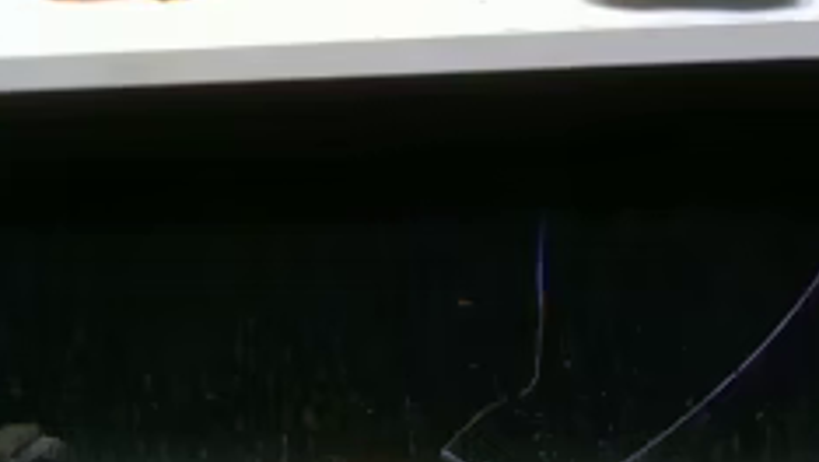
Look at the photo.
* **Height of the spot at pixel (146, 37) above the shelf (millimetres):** 0
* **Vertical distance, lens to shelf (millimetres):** 146
